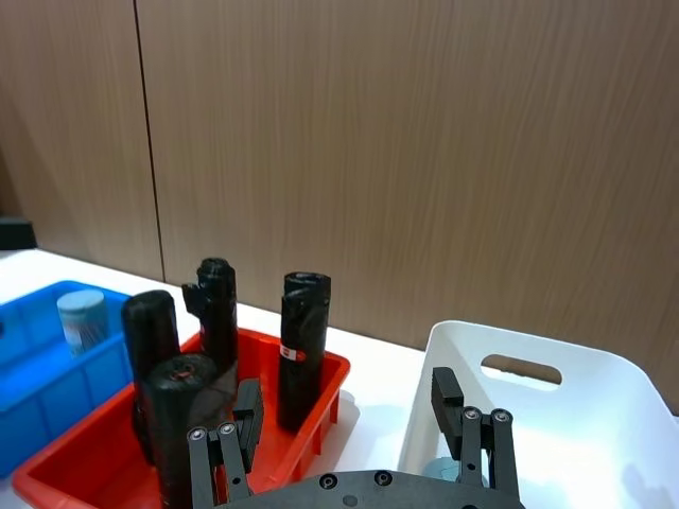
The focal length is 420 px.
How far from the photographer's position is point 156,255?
0.71m

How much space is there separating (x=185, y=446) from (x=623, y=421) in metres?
0.38

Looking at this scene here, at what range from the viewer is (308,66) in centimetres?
51.4

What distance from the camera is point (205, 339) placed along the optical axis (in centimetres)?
43.9

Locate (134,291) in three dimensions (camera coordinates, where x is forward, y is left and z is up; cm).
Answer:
(69.5, 33.9, -6.0)

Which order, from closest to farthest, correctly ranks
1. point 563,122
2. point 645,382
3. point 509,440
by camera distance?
point 509,440 < point 645,382 < point 563,122

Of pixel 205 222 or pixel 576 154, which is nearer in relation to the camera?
pixel 576 154

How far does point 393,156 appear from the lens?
0.51 metres

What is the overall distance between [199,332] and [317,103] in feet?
1.02

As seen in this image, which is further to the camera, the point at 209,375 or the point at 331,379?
the point at 331,379

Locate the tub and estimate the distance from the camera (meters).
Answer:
(83, 318), 0.480 meters

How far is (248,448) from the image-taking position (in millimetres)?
136

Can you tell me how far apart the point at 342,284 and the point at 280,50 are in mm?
320

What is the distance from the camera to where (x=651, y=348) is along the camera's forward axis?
18.81 inches

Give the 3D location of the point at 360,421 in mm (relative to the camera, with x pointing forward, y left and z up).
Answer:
(459, -25, -183)

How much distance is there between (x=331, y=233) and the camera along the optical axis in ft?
1.90

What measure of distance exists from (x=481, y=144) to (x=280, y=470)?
389 millimetres

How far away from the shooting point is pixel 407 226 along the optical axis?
53.7 cm
